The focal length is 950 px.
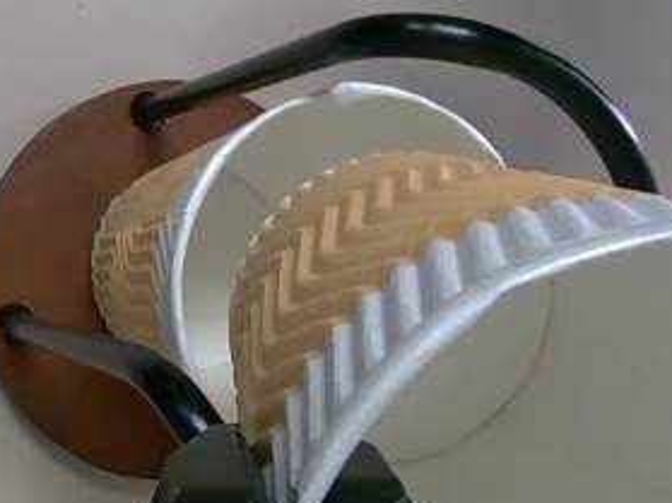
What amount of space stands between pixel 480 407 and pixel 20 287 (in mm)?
129

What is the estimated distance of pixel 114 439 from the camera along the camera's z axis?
23.9 cm

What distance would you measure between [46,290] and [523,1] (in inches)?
7.27

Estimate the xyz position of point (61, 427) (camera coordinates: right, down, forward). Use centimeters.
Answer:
(-6.9, 4.4, 23.0)

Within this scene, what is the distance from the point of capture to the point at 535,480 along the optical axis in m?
0.139

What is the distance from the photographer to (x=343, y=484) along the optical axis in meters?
0.074

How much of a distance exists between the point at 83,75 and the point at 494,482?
0.515 feet

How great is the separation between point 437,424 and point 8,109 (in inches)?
5.74

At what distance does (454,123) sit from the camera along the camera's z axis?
197 millimetres

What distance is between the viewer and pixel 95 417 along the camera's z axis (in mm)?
235

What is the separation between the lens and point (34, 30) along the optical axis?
23.7 cm

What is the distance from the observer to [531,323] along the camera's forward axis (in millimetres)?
133

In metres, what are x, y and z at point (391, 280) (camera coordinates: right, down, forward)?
(0.004, 0.003, 0.082)

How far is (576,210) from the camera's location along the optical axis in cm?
8.6

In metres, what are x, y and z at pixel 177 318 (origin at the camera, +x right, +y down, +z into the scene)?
(-0.029, 0.013, 0.174)

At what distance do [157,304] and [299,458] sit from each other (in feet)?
0.380

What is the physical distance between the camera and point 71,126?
23.4 cm
